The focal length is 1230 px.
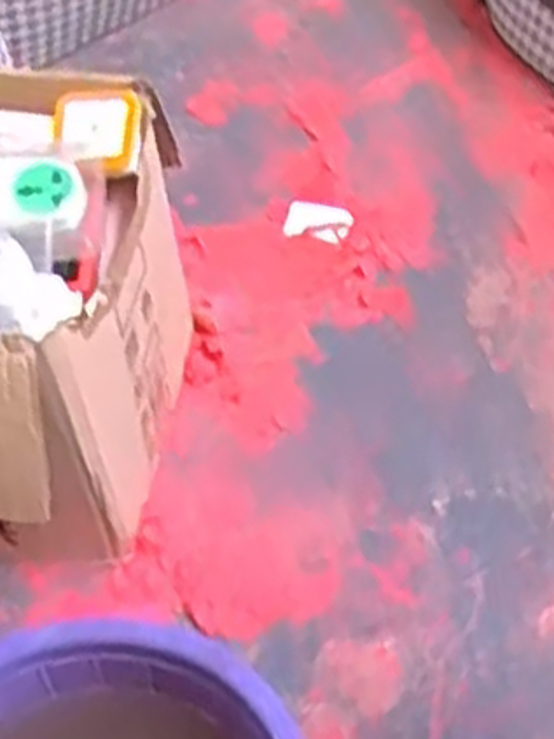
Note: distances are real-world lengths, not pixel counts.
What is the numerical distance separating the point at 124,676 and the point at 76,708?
39 mm

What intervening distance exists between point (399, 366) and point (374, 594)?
0.23m

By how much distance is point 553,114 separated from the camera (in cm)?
127.7

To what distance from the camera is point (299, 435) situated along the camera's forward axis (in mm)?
1051

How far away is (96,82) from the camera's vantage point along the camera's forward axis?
0.94 m

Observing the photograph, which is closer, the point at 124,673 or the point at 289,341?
the point at 124,673

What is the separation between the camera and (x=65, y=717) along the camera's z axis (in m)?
0.84

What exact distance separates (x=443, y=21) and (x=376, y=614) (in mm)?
854

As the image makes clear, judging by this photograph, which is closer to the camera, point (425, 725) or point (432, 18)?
point (425, 725)

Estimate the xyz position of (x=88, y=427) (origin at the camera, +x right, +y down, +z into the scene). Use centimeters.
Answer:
(-12.9, 3.9, 86.8)

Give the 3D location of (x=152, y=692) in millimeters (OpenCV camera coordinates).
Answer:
(-80, 211, 840)

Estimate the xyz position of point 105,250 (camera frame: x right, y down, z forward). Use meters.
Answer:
(-0.120, -0.084, 0.879)

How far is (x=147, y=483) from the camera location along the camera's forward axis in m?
1.02

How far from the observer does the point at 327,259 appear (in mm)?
1178

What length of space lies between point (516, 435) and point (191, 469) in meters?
0.27

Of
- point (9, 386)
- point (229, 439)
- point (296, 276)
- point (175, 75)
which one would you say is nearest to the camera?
point (9, 386)

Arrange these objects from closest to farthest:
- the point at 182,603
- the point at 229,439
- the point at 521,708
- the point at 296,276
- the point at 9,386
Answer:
the point at 9,386 → the point at 521,708 → the point at 182,603 → the point at 229,439 → the point at 296,276

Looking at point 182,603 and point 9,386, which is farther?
point 182,603

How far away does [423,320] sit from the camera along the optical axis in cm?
112.3

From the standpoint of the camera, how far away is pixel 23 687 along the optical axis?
0.83 m

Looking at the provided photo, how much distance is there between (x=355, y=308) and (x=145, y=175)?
288mm

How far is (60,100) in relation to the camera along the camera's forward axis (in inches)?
36.77

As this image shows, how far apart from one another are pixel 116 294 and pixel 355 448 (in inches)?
10.48
